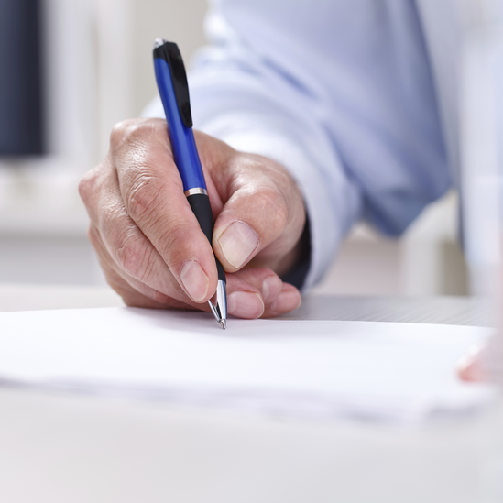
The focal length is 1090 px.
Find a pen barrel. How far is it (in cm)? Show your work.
Location: (179, 129)
Opposite edges: (158, 59), (196, 188)
Size in pixels = sqrt((196 - 158)^2 + (188 - 59)^2) = 134 px
Real size: about 6.1 cm
Distance from the camera = focal length * real size / size in pixels = 1090 * 6.1 / 134 = 49.6 cm
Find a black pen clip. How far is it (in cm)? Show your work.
Location: (176, 76)
Opposite edges: (162, 38), (192, 126)
Size in pixels = sqrt((192 - 162)^2 + (126 - 38)^2) = 93 px
Real size: about 4.3 cm
Distance from the camera = focal length * real size / size in pixels = 1090 * 4.3 / 93 = 50.4 cm
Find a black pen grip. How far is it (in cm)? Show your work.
Location: (205, 223)
Opposite edges: (196, 194), (224, 281)
Size in pixels = sqrt((224 - 196)^2 + (281 - 194)^2) = 91 px
Real size: about 3.9 cm
Distance from the camera = focal length * real size / size in pixels = 1090 * 3.9 / 91 = 46.7 cm
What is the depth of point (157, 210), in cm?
46.4
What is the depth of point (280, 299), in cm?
48.9
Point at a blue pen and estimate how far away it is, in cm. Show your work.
Location: (186, 151)
Opposite edges: (161, 41), (224, 327)
Size in pixels = sqrt((224 - 161)^2 + (327 - 41)^2) = 293 px
Real size: about 13.2 cm
Distance from the camera = focal length * real size / size in pixels = 1090 * 13.2 / 293 = 49.1 cm
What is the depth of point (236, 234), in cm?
46.3
